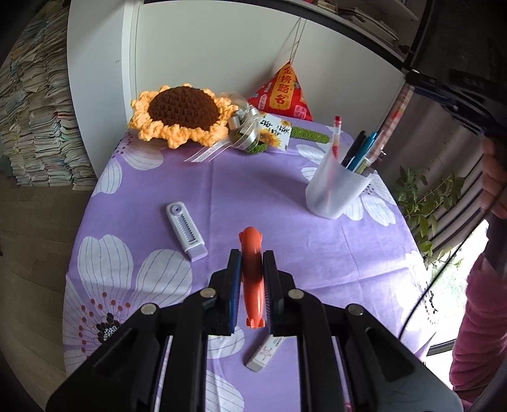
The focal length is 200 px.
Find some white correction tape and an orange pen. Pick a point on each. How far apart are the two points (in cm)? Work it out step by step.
White correction tape: pixel (185, 230), depth ≈ 20.7 cm
Orange pen: pixel (252, 276), depth ≈ 11.3 cm
Gap across the image ≈ 7.7 cm
Depth gap = 20.7 − 11.3 = 9.4 cm
Distance = √(gap across the image² + depth gap²) = √(7.7² + 9.4²) = 12.2 cm
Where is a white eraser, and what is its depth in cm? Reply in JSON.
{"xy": [265, 352], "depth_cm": 14.9}
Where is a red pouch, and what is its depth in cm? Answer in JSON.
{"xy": [282, 93], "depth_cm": 48.6}
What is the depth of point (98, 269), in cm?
15.8
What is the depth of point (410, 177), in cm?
48.1
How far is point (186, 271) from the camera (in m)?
0.190
